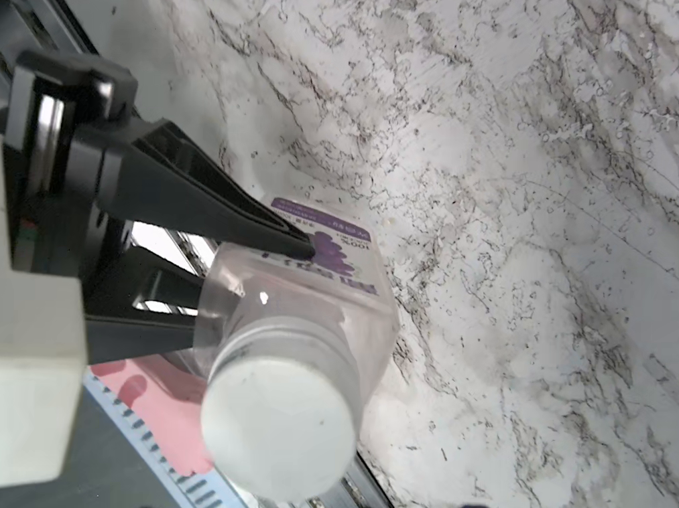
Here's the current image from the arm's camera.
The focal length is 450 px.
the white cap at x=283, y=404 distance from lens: 12.1 centimeters
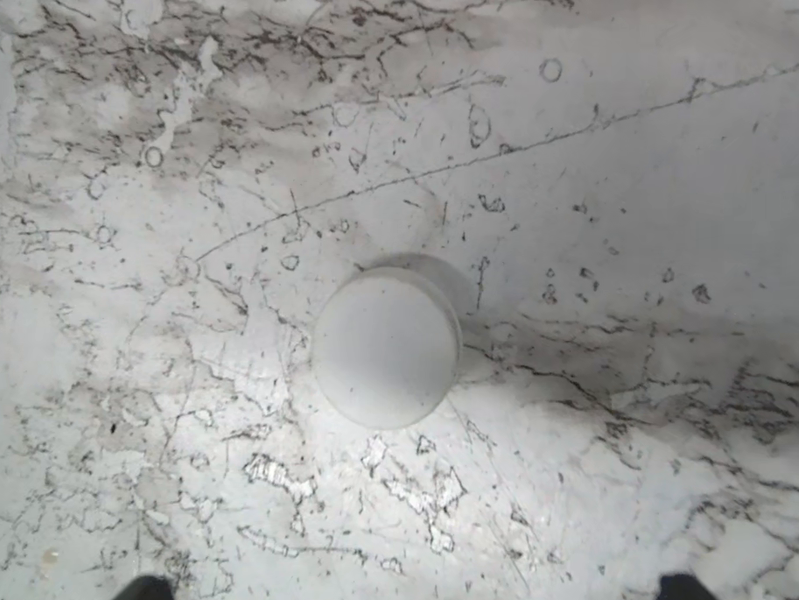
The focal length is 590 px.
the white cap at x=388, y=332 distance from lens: 14.9 centimeters
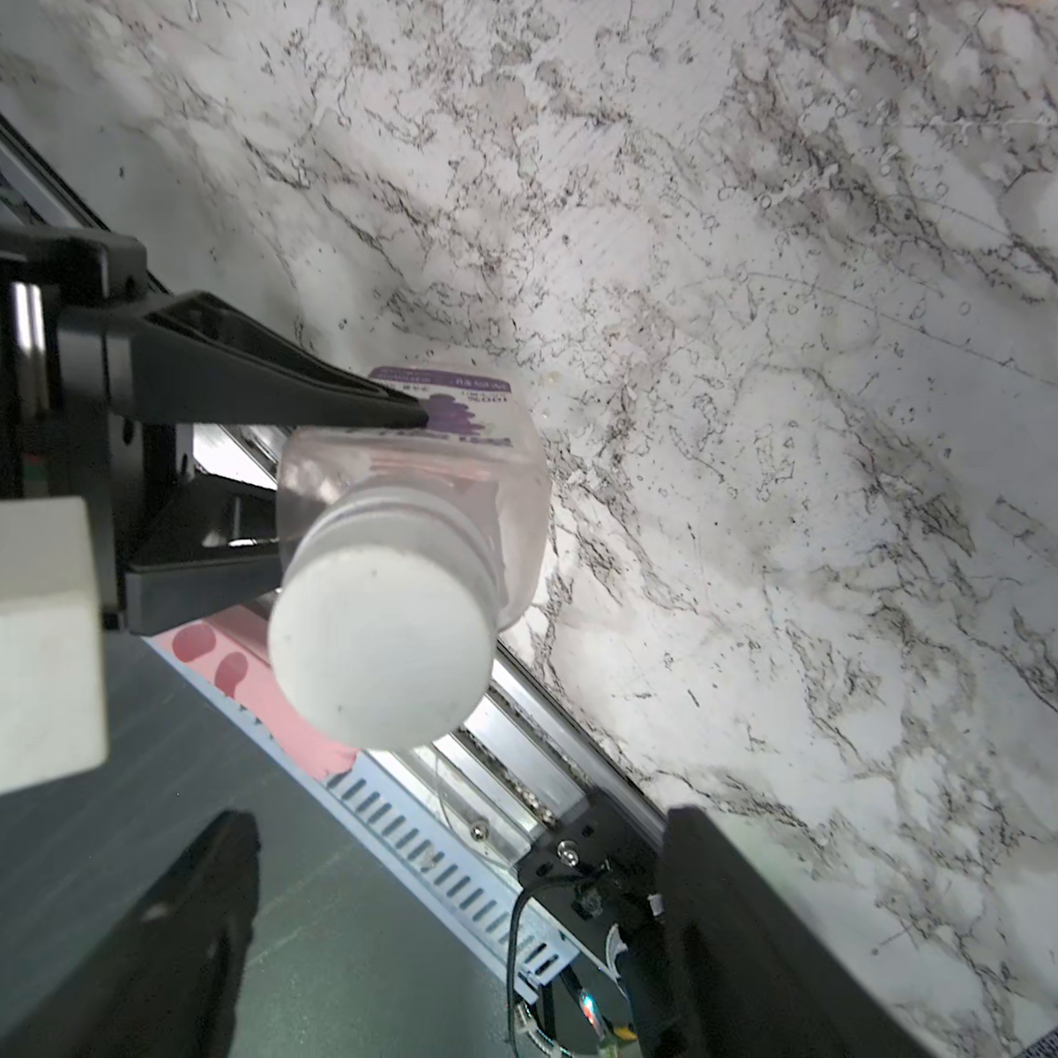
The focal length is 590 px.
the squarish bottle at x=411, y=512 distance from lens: 10.5 centimeters
